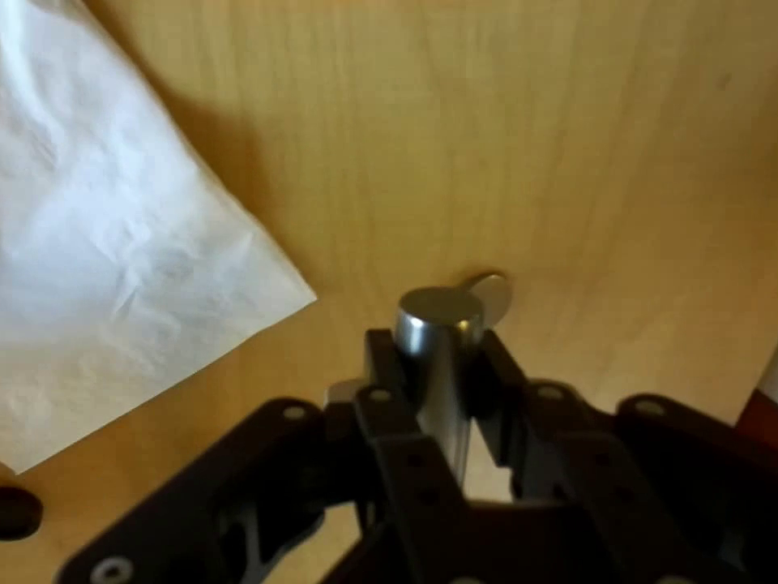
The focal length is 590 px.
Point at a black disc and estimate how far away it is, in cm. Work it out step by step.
Location: (5, 513)
Opposite edges: (4, 486), (4, 541)
Span in pixels = 541 - 486 = 55 px
True span ≈ 2.7 cm
Distance from the camera = focal length × true span / span in pixels = 590 × 2.7 / 55 = 29.0 cm
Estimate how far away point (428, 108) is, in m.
0.20
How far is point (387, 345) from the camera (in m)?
0.15
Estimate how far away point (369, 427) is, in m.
0.12
